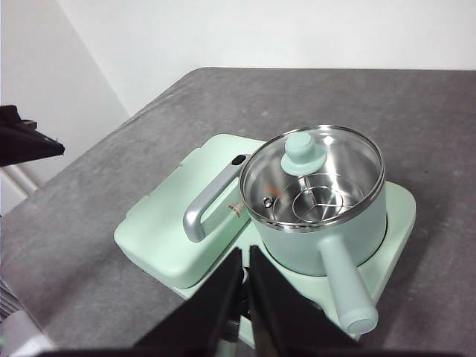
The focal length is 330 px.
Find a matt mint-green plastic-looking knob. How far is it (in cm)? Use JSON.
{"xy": [305, 156], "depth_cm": 33.6}
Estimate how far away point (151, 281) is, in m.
0.51
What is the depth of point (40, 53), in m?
1.33
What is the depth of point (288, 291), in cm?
8.8
